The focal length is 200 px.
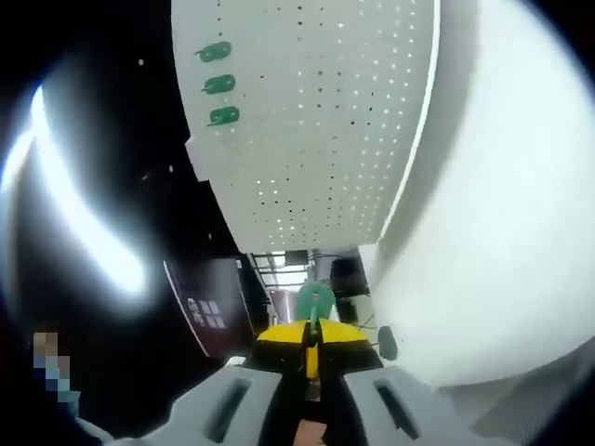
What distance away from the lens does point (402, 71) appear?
0.191 metres

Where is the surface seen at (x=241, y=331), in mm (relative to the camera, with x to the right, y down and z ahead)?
(-295, 446, 731)

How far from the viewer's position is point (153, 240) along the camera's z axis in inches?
74.37

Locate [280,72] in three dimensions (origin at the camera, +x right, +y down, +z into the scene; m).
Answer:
(-0.038, -0.204, 0.194)

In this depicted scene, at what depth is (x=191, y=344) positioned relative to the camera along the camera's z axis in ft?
7.588

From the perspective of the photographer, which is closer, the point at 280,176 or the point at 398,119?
the point at 398,119

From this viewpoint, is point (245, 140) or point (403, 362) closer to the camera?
point (245, 140)

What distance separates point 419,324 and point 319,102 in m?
0.423

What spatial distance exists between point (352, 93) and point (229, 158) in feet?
0.704

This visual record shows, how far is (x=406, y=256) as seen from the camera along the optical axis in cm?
37.5

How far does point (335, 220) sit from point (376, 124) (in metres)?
0.222

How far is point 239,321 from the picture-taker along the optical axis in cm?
71.5

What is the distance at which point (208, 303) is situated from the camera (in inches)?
26.79

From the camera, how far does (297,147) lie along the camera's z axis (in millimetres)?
287

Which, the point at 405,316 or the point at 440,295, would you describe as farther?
the point at 405,316

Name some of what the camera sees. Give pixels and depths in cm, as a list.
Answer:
- white perforated pegboard (316, 121): 25.6 cm

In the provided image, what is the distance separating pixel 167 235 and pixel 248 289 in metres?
2.269

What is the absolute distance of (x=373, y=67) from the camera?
192mm
